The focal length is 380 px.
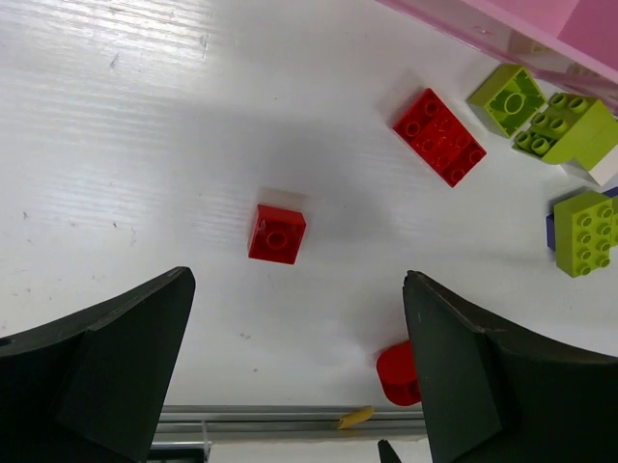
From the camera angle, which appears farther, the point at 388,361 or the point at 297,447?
the point at 297,447

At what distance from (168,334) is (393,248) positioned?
0.204 m

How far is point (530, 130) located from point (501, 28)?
119mm

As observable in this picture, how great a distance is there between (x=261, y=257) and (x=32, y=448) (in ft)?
0.606

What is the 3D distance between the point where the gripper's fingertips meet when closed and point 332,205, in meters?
0.126

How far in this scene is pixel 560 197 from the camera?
30.0cm

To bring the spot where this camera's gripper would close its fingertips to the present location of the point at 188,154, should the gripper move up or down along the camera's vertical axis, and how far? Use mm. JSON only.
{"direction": "up", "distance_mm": 66}

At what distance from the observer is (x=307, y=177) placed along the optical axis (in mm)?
255

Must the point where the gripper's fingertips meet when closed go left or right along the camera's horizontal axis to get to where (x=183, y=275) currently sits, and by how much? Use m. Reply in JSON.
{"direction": "left", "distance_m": 0.040}

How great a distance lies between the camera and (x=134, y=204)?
242mm

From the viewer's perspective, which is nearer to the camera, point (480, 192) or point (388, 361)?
point (480, 192)

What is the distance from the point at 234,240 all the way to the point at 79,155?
0.352 ft

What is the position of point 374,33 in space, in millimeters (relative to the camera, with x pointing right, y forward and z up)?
(38, 221, 118)

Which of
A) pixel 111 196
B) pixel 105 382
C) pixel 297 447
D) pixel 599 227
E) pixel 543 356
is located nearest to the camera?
pixel 543 356

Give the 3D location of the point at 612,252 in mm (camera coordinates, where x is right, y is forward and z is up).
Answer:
(274, 338, -15)

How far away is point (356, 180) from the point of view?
0.262 m

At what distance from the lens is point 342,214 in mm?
272

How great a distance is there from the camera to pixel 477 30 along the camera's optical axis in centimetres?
19.6

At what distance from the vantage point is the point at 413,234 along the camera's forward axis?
0.291 meters

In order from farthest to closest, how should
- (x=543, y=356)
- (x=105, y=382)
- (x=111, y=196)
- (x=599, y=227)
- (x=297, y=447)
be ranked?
(x=297, y=447) > (x=599, y=227) > (x=111, y=196) > (x=105, y=382) > (x=543, y=356)

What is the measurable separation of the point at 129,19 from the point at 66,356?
0.622 ft

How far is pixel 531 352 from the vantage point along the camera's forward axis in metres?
0.068

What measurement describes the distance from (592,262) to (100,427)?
1.144 ft

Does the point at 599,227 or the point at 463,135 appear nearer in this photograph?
the point at 463,135

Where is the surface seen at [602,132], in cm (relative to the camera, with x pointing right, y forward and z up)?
(19.0, 24.3, 6.6)

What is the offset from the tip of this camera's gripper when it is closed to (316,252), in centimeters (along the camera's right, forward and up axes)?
(1.1, 13.4, 0.4)

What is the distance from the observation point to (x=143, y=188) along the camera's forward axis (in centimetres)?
23.9
